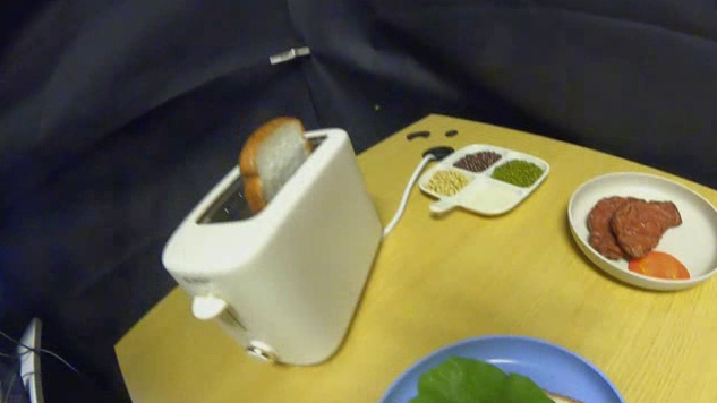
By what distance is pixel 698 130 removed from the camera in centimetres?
38.1

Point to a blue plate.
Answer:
(532, 362)

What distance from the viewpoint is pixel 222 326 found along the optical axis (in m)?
0.316

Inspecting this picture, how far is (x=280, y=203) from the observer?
29.5cm

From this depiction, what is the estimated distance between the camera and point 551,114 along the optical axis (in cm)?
59.8

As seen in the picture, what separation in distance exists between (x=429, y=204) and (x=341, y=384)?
30.5 cm

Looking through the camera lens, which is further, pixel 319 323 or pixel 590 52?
pixel 590 52

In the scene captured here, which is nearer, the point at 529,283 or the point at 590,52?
the point at 529,283

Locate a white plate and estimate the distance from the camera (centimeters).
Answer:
[702,238], 29.5 centimeters

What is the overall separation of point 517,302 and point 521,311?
14mm

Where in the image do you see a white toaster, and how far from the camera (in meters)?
(283, 255), 0.288 meters

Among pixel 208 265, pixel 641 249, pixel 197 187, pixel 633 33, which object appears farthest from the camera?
pixel 197 187

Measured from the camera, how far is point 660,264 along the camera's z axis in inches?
11.51

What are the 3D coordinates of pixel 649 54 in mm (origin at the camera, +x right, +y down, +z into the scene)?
(388, -283, 389)

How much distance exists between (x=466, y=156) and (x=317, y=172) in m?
0.318

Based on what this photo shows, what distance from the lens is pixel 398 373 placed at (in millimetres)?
308

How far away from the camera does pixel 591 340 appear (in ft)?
0.863

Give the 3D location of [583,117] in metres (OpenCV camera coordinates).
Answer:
(0.368, -0.187, 0.546)

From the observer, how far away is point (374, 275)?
0.430m

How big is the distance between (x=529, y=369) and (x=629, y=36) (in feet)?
1.786
